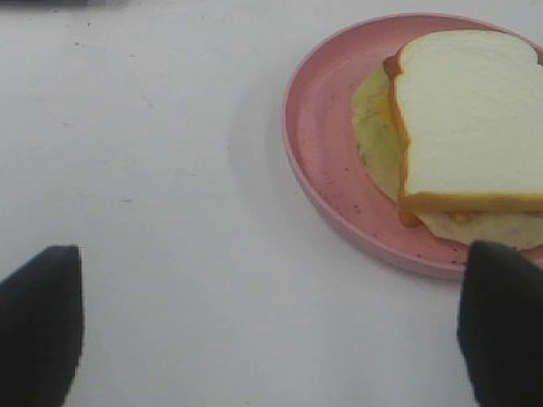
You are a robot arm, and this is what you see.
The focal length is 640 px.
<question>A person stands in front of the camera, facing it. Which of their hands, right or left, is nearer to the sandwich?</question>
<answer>left</answer>
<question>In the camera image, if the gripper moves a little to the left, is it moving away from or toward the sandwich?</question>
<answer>away from</answer>
